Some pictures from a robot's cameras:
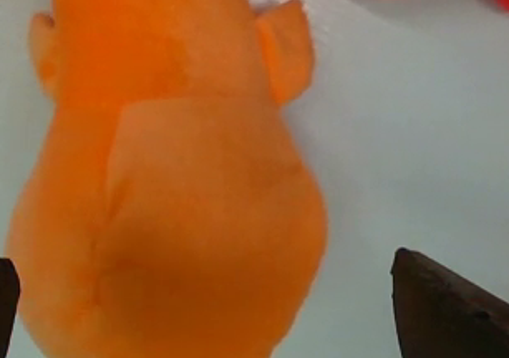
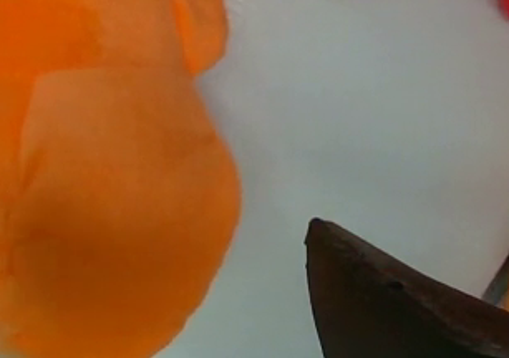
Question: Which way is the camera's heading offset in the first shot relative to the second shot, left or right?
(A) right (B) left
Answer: (B)

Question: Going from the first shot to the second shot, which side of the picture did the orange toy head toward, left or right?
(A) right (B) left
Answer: (B)

